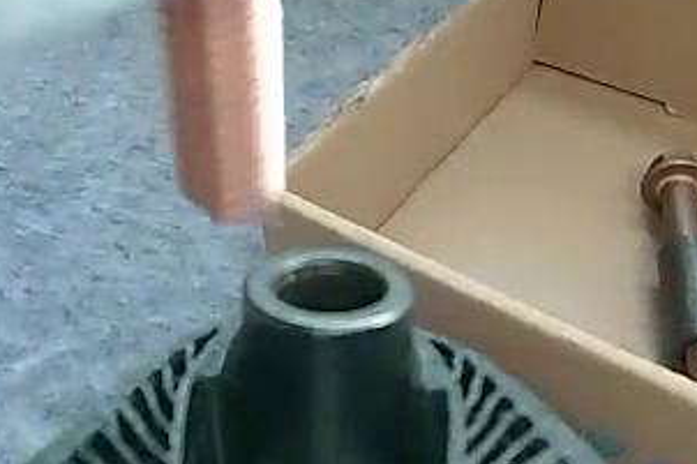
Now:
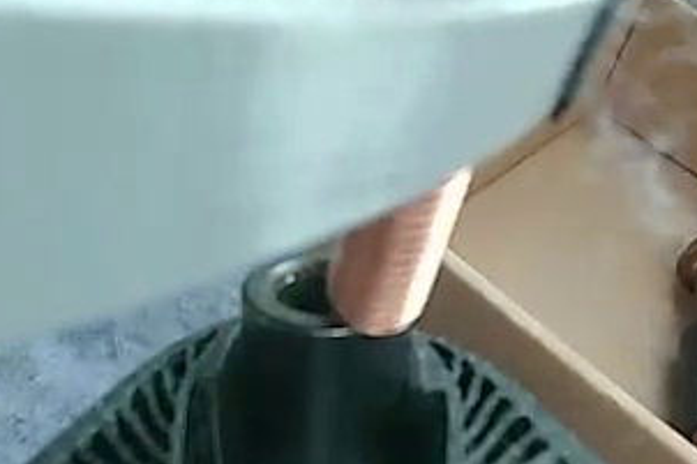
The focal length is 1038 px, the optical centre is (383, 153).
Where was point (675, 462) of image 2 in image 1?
[646, 387]
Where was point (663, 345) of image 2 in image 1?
[639, 272]
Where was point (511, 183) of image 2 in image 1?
[464, 154]
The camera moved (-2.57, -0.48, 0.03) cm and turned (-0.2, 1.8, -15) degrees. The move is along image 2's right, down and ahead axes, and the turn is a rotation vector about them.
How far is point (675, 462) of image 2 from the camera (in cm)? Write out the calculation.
Same point in image 1: (646, 387)
Lens distortion: small
Corrected for the turn = (646, 387) rotated by (0.2, -1.8, 15) degrees = (543, 437)
Parallax in x = 543 - 675 = -132 px
Pixels from centre = 543 - 383 = 160 px
Depth = (focal length * move right - pixels from centre * move ahead) / parallax = (1038 * (-2.57) - 160 * 0.03) / (-132) = (-2667.66 - 4.8) / (-132) = -2672.46 / (-132) = 20.2 cm
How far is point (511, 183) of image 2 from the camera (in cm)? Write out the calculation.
Same point in image 1: (464, 154)
Lens distortion: small
Corrected for the turn = (464, 154) rotated by (0.2, -1.8, 15) degrees = (429, 167)
Parallax in x = 429 - 511 = -82 px
Pixels from centre = 429 - 383 = 46 px
Depth = (focal length * move right - pixels from centre * move ahead) / parallax = (1038 * (-2.57) - 46 * 0.03) / (-82) = (-2667.66 - 1.38) / (-82) = -2669.04 / (-82) = 32.5 cm
